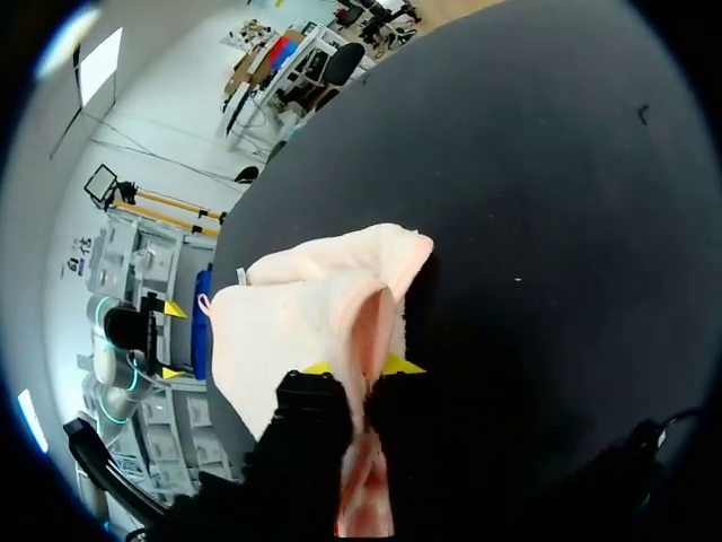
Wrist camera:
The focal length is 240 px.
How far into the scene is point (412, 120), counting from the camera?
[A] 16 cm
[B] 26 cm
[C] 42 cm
[A]
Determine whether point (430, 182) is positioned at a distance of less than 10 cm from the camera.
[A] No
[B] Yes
[A]
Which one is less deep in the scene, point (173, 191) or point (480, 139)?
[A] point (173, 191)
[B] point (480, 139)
[B]
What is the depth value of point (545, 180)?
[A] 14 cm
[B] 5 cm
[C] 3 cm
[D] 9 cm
[D]
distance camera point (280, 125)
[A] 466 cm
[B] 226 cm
[B]
